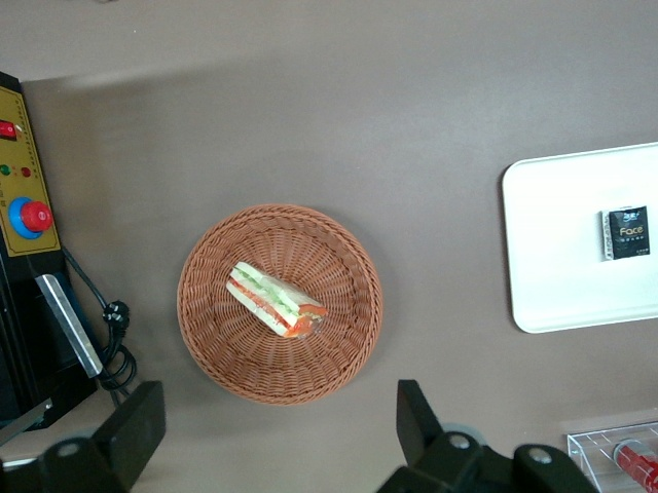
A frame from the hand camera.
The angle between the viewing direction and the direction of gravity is 6°.
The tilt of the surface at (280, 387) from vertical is 41°.
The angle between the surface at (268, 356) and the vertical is 81°.
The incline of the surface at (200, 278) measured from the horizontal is 56°.
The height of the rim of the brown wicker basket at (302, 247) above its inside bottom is 5cm.
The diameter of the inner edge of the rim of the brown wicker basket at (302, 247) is 27cm.
